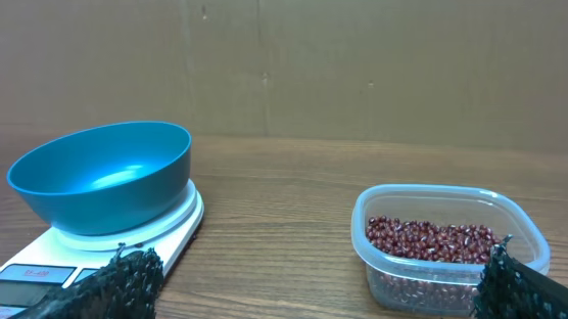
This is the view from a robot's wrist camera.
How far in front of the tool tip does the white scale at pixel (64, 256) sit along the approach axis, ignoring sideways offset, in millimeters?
The white scale at pixel (64, 256): 174 mm.
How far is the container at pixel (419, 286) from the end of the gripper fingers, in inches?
Estimated at 7.8 in.
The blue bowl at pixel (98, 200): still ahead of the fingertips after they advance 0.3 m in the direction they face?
no
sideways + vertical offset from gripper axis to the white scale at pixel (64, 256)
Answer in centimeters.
Go 25.4 cm left and 15.8 cm down.
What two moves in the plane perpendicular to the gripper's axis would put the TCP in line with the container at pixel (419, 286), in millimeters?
In gripper coordinates, pointing the fingers straight at the container at pixel (419, 286) calls for a shift of 74 mm right and 137 mm down.
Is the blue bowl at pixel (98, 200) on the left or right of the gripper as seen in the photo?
left
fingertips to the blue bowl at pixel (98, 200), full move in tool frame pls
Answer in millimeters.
Move the gripper 200 mm left, 92 mm down and 171 mm forward.
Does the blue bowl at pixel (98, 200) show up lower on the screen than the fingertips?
No.
